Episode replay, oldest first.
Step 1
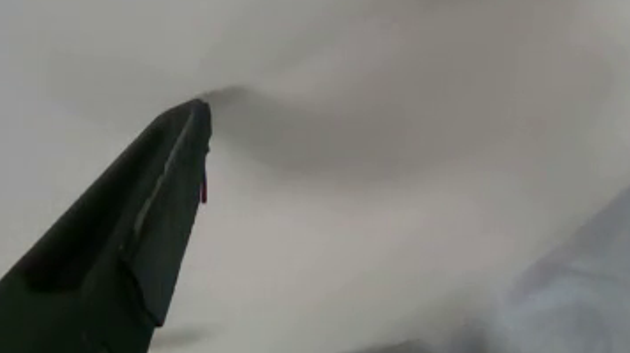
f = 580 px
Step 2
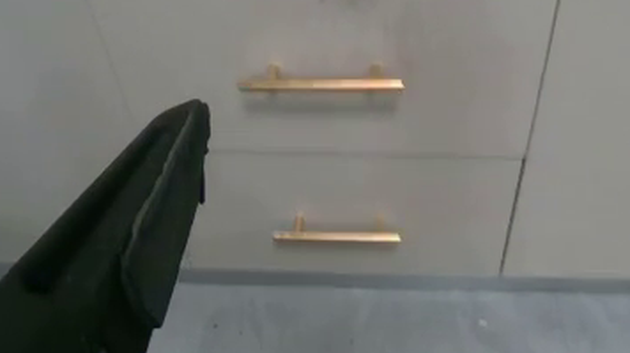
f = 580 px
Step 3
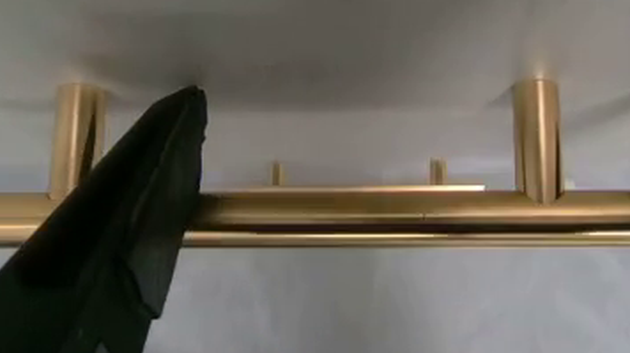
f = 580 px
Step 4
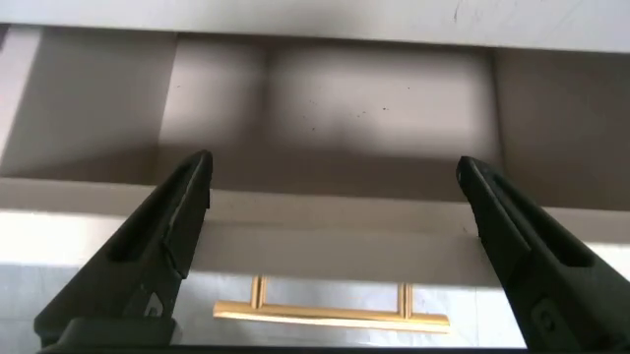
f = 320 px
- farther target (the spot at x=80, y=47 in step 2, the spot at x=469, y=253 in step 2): The spot at x=469, y=253 in step 2.
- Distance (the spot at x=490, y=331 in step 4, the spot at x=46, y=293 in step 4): 82.6cm.
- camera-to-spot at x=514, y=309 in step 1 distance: 66.6cm.
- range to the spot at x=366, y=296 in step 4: 62.4cm.
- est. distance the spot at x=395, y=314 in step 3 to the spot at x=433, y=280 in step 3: 4.6cm.
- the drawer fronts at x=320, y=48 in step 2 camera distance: 54.7cm.
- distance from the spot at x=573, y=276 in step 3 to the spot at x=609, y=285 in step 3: 3.4cm.
